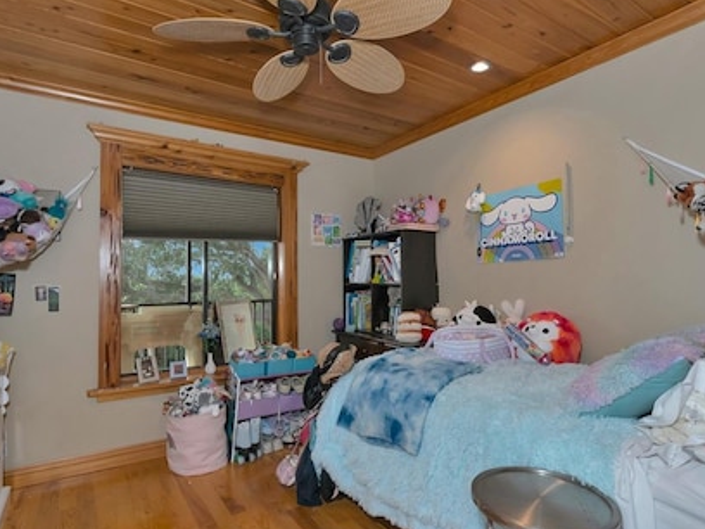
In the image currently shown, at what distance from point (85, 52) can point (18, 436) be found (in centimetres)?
221

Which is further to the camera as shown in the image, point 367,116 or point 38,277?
point 367,116

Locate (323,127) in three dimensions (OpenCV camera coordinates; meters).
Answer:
(-0.22, -1.07, 3.30)

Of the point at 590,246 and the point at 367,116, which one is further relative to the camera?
the point at 367,116

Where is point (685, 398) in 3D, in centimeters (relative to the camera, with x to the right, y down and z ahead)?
(97, 39, 125)

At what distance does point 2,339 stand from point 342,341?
2201 millimetres

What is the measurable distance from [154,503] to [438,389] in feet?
5.55

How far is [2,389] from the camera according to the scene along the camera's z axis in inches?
84.1

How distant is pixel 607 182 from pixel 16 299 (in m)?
3.38

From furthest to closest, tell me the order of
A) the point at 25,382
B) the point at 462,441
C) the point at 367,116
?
the point at 367,116
the point at 25,382
the point at 462,441

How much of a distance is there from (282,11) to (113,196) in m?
1.89

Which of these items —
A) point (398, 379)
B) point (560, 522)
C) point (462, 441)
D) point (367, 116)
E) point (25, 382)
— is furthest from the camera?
point (367, 116)

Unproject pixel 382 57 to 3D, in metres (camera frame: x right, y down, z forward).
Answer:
(0.13, -0.87, 1.79)

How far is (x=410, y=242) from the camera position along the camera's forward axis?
3.10 metres

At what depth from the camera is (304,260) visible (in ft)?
11.8

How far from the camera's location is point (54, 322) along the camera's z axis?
2.62 metres

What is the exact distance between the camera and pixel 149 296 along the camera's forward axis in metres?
3.08

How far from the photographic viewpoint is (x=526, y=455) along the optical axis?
1427 millimetres

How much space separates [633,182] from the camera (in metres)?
2.10

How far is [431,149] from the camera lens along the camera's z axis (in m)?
3.31

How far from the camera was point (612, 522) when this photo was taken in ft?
3.41

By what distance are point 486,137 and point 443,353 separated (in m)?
1.49

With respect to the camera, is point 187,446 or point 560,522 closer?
point 560,522
